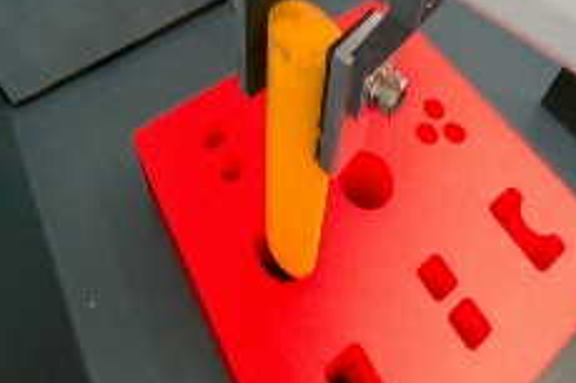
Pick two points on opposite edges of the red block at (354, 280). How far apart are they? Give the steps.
Actual size ~ 23.4 cm
Opposite edges: (216, 341), (565, 188)
Size in the image = sqrt((565 - 216)**2 + (341 - 188)**2) = 381 px
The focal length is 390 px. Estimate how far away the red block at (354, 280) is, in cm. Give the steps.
Distance = focal length * actual size / size in the image = 390 * 23.4 / 381 = 24.0 cm
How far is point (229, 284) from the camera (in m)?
0.220
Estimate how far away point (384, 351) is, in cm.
20.6
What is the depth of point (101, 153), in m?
0.319
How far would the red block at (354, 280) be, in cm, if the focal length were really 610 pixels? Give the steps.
Distance = focal length * actual size / size in the image = 610 * 23.4 / 381 = 37.5 cm
